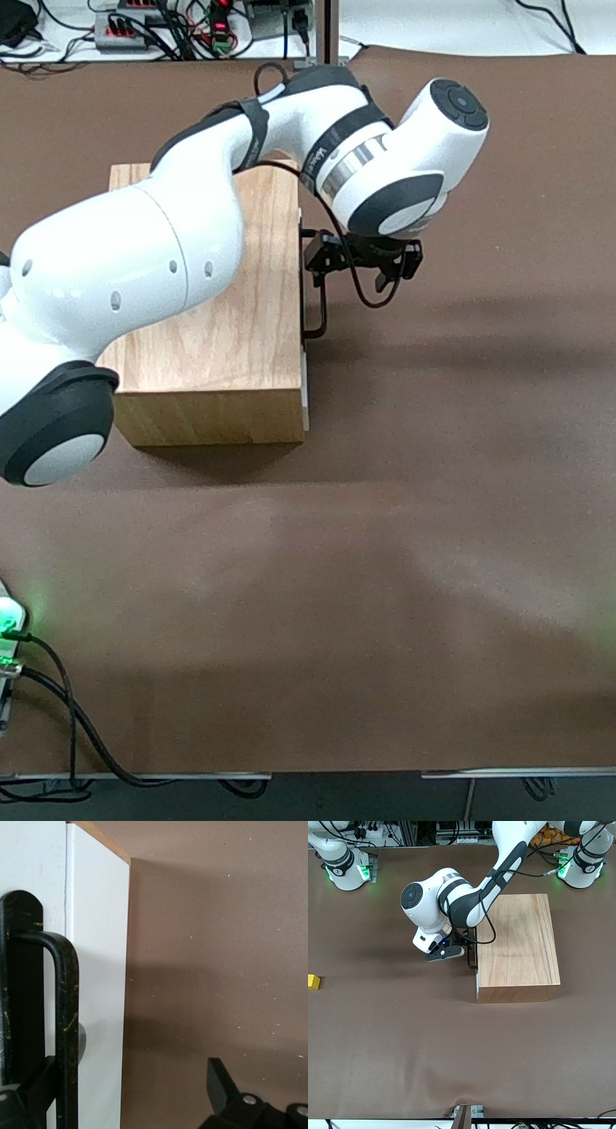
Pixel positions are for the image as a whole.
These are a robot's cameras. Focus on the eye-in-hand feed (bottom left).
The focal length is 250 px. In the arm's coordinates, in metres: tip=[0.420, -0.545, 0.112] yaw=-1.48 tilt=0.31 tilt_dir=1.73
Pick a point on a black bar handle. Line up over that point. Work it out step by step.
Black bar handle: pixel (66, 1012)
Spot straight below the gripper: (174, 1021)
Gap right in the image ≈ -0.019 m
Gap up in the image ≈ 0.049 m
Image right, in the arm's axes = (cos(yaw), sin(yaw)) = (cos(-1.48), sin(-1.48)) = (0.091, -0.996)
Image up, in the arm's axes = (-sin(yaw), cos(yaw)) = (0.996, 0.091)
Move = gap right × image right + gap up × image up = -0.019 × (0.091, -0.996) + 0.049 × (0.996, 0.091) = (0.047, 0.023) m
Goal = tip + move = (0.420, -0.545) + (0.047, 0.023) = (0.467, -0.522) m
Distance to move = √(0.047² + 0.023²) = 0.052 m
Lined up before moving (within 0.02 m)? 0.052 ≥ 0.02, so no
